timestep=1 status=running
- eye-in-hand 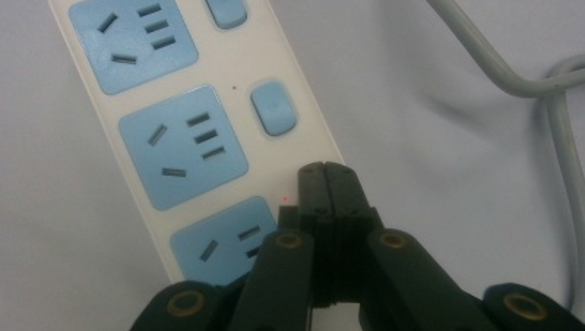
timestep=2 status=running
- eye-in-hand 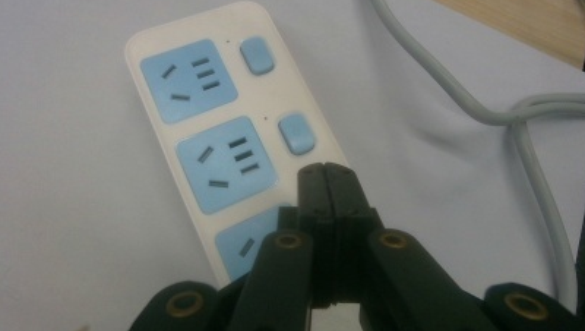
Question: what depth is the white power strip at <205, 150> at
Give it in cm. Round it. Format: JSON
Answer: {"result_cm": 13}

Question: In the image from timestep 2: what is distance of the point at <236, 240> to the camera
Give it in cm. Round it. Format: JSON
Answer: {"result_cm": 13}

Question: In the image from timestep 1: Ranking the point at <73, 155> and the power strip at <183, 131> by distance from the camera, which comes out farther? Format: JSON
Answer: {"result": "point at <73, 155>"}

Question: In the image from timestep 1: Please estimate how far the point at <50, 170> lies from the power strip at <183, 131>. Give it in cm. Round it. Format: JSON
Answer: {"result_cm": 7}

